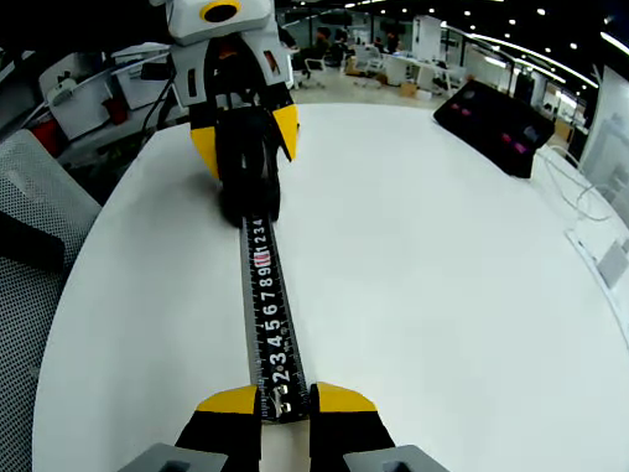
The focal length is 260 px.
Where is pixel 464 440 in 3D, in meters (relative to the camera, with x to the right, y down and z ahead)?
(0.088, 0.108, 0.094)

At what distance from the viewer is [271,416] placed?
9.8cm

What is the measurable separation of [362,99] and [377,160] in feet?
10.095

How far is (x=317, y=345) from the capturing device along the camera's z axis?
140mm

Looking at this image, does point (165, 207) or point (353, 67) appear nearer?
point (165, 207)

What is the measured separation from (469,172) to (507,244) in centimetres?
13.9

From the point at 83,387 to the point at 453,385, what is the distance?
23.4cm

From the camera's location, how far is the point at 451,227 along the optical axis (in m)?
0.221

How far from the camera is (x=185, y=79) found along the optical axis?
17.3 centimetres

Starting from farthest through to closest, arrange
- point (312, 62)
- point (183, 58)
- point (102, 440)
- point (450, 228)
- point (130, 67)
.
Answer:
point (312, 62)
point (130, 67)
point (450, 228)
point (183, 58)
point (102, 440)

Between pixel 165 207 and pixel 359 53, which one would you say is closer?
pixel 165 207

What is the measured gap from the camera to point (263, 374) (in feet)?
0.376

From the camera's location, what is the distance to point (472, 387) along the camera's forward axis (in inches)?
4.63

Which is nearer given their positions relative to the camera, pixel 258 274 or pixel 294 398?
pixel 294 398

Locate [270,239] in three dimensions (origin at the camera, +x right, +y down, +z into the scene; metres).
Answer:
(-0.032, 0.003, 0.188)

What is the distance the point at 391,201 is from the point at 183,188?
8.73 inches

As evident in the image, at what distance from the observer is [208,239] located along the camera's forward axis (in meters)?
0.203

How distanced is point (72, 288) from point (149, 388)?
139 millimetres

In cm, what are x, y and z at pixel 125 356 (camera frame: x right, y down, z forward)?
(-11.9, 7.5, 12.3)

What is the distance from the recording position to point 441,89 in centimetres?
362.2

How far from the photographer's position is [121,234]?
210mm

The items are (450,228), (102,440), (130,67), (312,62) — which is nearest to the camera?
(102,440)

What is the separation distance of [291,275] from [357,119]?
1.157 ft
